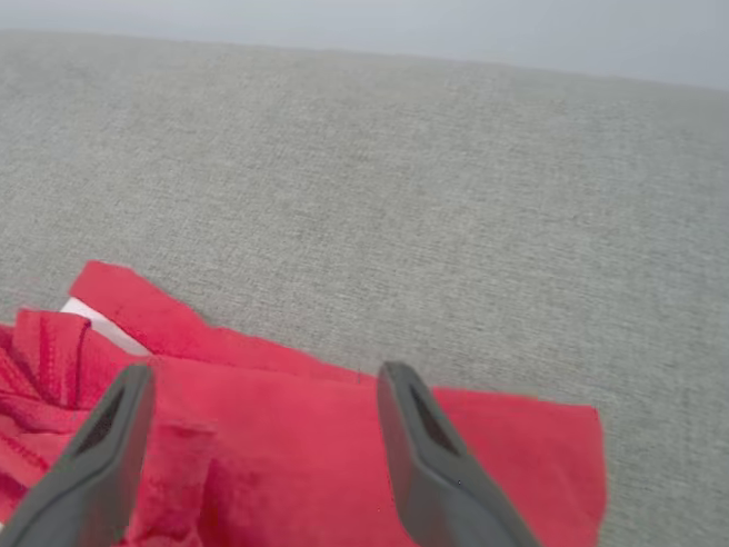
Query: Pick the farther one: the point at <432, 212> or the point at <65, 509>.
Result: The point at <432, 212>.
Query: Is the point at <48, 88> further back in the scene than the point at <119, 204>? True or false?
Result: True.
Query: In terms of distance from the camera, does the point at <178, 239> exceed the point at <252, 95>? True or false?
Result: False.
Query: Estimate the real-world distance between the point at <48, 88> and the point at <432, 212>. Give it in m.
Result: 0.281 metres.
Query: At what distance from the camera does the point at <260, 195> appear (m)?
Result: 0.274 metres.
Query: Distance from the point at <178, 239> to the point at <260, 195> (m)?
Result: 0.048 metres.
